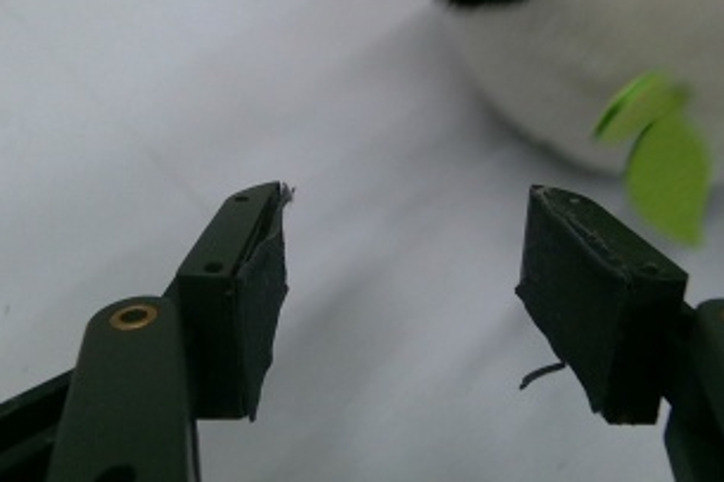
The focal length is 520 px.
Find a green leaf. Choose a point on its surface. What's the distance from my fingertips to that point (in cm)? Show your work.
Where the fingertips would meet: pixel (404, 231), depth ≈ 11.4 cm
Green leaf: pixel (672, 167), depth ≈ 13.1 cm
Ahead = object depth − fingertip depth = 13.1 − 11.4 = 1.7 cm
Right of the fingertips ≈ 7.0 cm
Down from the fingertips ≈ -1.5 cm
Total distance = √(ahead² + right² + down²) = √(1.7² + 7.0² + (-1.5)²) = 7.4 cm
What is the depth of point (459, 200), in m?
0.156
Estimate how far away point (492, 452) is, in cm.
12.2
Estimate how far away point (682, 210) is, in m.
0.136
